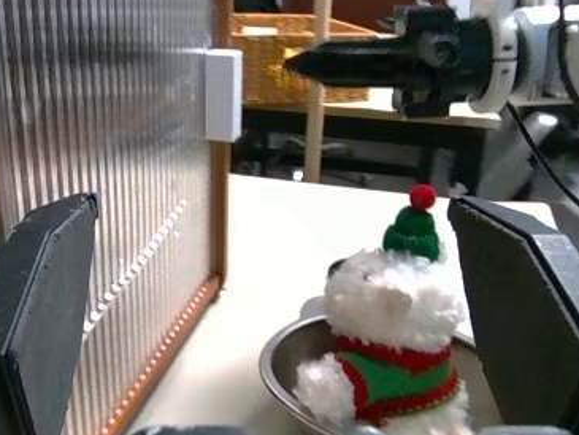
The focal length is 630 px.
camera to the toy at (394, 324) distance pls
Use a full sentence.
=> From the viewpoint of this photo, the toy at (394, 324) is 324 mm away.
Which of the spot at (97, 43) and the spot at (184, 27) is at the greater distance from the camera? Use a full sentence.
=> Measured from the camera, the farther of the spot at (97, 43) and the spot at (184, 27) is the spot at (184, 27).
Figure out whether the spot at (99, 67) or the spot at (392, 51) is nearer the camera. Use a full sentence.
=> Checking the spot at (392, 51) against the spot at (99, 67), the one with less depth is the spot at (99, 67).
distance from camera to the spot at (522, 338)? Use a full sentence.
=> From the viewpoint of this photo, the spot at (522, 338) is 87 mm away.
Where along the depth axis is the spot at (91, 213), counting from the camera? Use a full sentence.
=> Measured from the camera, the spot at (91, 213) is 105 mm away.
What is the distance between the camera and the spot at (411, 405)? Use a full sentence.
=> The estimated depth of the spot at (411, 405) from the camera is 325 mm.
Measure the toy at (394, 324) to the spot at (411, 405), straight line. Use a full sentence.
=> From the toy at (394, 324) to the spot at (411, 405) it is 41 mm.
